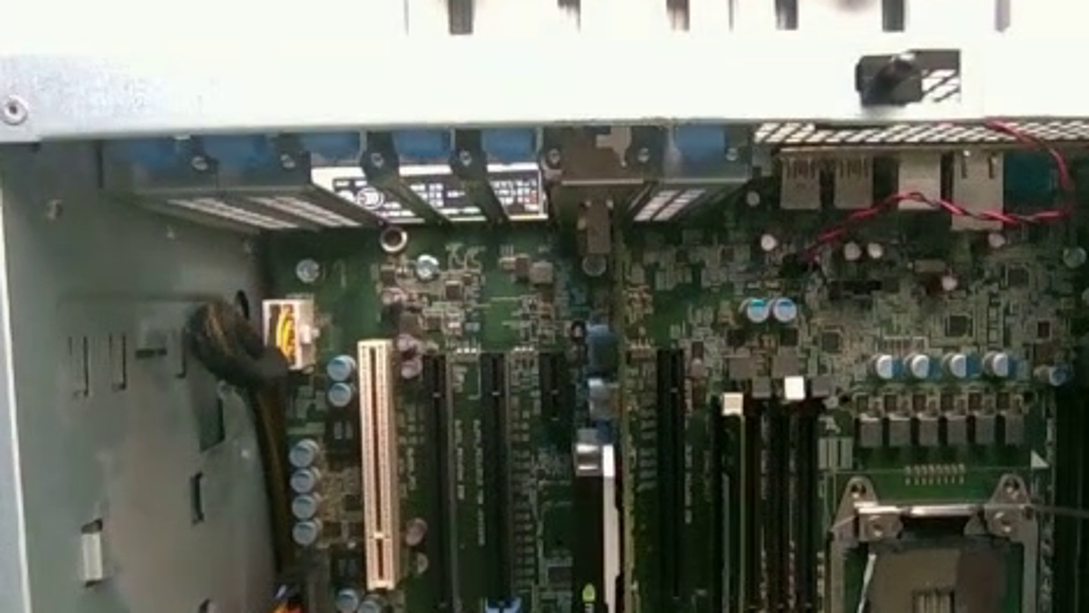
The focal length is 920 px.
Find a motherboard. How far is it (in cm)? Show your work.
Location: (681, 444)
Edges: (307, 591), (1056, 497)
Size in the image = √((1056 - 307)² + (591 - 497)²) = 755 px
True size ≈ 26.8 cm
Distance = focal length · true size / size in the image = 920 · 26.8 / 755 = 32.7 cm
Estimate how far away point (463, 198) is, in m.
0.25
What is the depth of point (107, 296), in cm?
21.4
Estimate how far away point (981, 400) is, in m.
0.32
